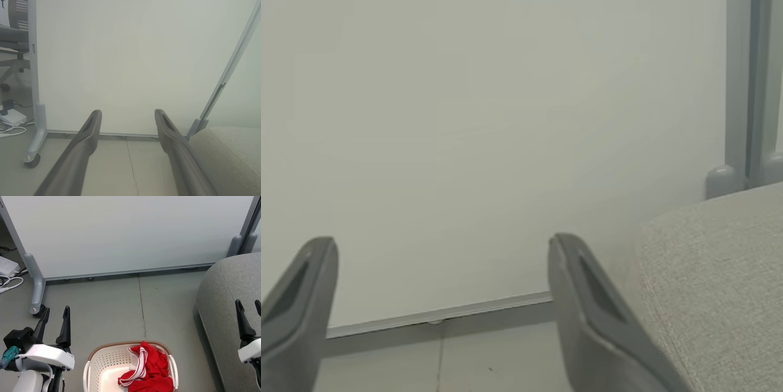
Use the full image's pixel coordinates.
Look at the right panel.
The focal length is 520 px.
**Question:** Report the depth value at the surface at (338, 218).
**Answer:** 74.4cm

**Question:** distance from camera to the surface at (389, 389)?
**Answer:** 81.0cm

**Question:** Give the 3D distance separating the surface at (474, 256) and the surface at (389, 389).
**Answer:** 25.8cm

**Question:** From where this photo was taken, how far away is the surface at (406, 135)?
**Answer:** 70.0cm

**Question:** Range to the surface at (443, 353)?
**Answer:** 86.6cm

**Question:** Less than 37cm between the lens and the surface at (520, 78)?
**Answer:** nope

